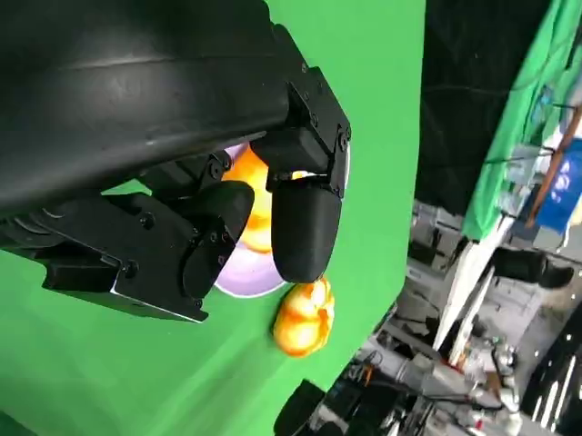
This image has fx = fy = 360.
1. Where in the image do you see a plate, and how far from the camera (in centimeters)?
(238, 276), 34 cm
